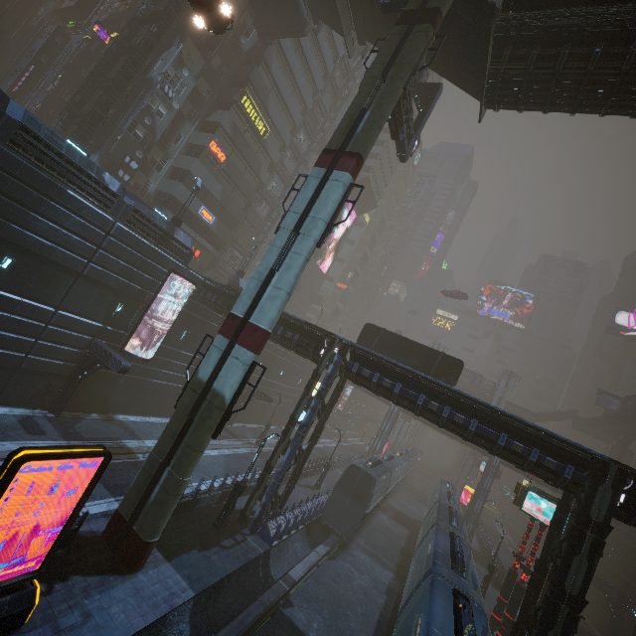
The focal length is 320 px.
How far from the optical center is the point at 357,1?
2462 cm

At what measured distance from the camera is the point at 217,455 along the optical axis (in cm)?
2559

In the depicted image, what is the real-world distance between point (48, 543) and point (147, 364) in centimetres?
1628

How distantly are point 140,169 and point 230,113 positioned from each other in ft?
35.7

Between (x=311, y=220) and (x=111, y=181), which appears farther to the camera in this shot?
(x=111, y=181)

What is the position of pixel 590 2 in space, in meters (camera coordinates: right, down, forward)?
(12.32, -14.25, 14.37)

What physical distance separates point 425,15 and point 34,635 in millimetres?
27917

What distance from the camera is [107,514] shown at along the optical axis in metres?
13.9

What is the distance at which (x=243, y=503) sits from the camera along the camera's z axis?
20594mm

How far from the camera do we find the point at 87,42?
36.3 meters

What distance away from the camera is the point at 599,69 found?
14.9m

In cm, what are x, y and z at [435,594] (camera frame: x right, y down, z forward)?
(466, 1095, 1258)

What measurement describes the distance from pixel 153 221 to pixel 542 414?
230 feet

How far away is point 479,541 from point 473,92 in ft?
160

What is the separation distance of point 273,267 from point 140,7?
34.5 m

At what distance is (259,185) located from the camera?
135 feet

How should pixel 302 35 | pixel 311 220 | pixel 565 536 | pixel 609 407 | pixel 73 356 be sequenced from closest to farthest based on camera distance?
pixel 311 220
pixel 565 536
pixel 73 356
pixel 302 35
pixel 609 407

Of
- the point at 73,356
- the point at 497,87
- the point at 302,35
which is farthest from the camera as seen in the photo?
the point at 302,35

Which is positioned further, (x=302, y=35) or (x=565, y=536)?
(x=302, y=35)

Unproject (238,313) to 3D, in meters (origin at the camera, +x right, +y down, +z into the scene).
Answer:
(-3.43, -0.19, 13.80)

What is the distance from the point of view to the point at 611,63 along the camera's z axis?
47.6ft

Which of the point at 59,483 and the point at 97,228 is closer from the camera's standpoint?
the point at 59,483

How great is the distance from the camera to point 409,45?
1560cm
